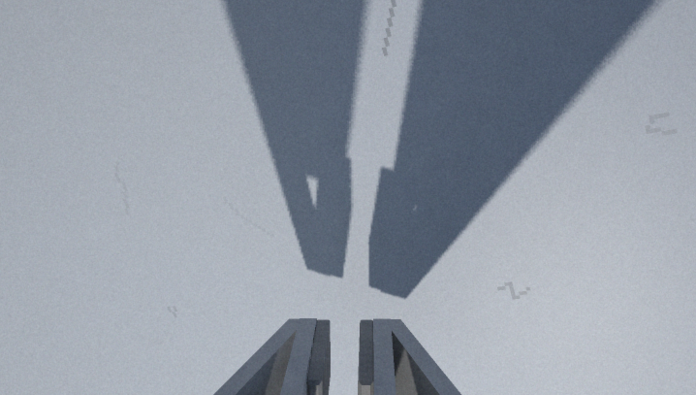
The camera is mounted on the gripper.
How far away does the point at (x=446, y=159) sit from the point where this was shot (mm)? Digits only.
109
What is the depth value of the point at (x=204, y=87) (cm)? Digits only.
11.7
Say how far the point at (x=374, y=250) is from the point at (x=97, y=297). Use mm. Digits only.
65
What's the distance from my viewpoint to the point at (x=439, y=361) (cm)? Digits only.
12.5
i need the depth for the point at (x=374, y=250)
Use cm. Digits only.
12.0
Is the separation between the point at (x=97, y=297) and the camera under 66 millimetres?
No.
